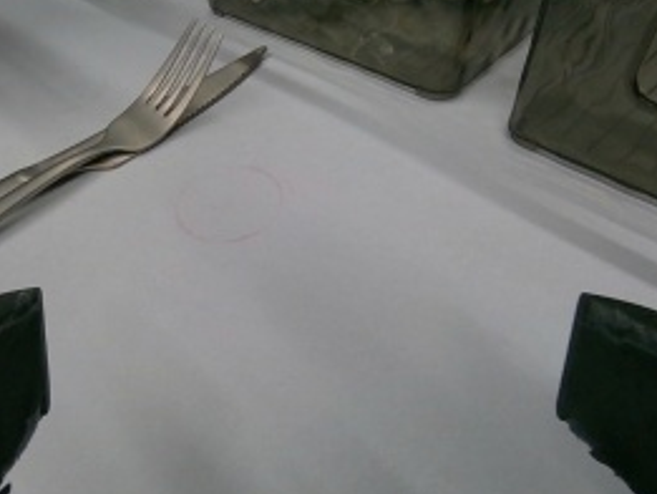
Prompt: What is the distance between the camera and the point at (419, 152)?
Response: 211 mm

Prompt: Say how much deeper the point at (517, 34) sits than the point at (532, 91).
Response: 49 mm

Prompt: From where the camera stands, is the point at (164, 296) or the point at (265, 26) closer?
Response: the point at (164, 296)

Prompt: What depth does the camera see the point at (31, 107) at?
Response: 240 mm

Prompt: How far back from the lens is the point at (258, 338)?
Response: 157 mm

